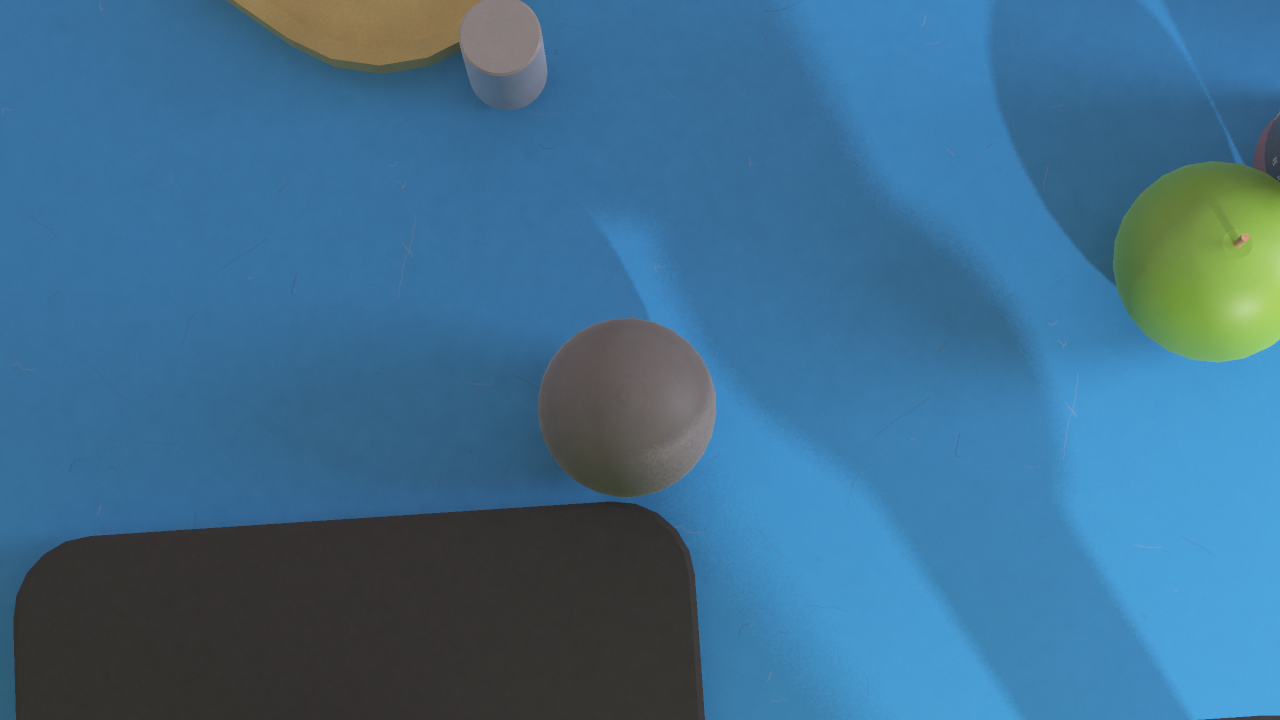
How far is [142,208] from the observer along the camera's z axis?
80.1 centimetres

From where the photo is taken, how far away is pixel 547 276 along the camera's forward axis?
79.7cm

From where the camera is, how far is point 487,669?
768 millimetres

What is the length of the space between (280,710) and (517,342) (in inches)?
5.58

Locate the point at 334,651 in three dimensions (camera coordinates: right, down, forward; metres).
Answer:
(-0.098, 0.093, 0.769)

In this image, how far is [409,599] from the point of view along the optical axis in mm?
771

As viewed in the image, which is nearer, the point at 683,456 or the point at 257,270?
the point at 683,456

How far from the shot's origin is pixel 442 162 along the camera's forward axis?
0.803 m

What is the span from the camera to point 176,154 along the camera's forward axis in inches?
31.63

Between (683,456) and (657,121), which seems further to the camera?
(657,121)

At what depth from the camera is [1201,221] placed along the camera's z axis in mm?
740

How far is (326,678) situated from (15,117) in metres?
0.217

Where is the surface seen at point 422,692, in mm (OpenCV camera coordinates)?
(-69, 106, 767)

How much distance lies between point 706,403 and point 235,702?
0.179 m

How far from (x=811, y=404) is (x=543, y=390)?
0.095 meters

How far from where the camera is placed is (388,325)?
79.5 centimetres

